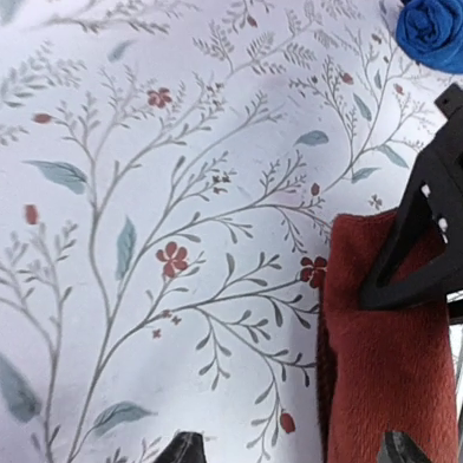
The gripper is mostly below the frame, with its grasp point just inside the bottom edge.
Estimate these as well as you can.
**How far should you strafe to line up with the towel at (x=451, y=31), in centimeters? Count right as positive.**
14.2

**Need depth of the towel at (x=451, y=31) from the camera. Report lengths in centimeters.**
30.8

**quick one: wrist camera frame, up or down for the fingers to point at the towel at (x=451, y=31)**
up

